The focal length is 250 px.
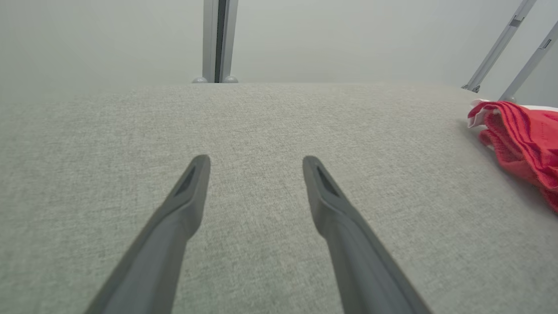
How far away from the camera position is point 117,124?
0.18 meters

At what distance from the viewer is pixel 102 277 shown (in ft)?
0.33

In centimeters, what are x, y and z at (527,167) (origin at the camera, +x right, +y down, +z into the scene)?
(21.7, 0.9, 21.5)

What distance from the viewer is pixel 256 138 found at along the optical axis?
7.81 inches

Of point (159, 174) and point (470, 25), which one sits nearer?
point (159, 174)

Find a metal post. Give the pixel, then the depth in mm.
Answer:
[212,25], 493 mm

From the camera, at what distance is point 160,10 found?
431 millimetres

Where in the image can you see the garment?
[533,149]

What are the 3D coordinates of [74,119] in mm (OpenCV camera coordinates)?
(-163, -29, 179)

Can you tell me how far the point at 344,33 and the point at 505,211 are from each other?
57.7cm

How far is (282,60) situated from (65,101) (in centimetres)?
50.3

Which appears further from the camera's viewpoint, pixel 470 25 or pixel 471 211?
pixel 470 25

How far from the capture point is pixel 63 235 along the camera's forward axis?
0.11 m

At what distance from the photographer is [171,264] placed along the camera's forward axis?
66 millimetres

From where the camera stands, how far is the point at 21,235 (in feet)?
0.34

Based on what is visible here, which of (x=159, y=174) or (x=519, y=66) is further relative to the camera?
(x=519, y=66)

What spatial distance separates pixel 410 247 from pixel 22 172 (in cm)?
23.1

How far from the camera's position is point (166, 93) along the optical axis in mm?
241

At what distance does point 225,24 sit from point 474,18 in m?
0.81
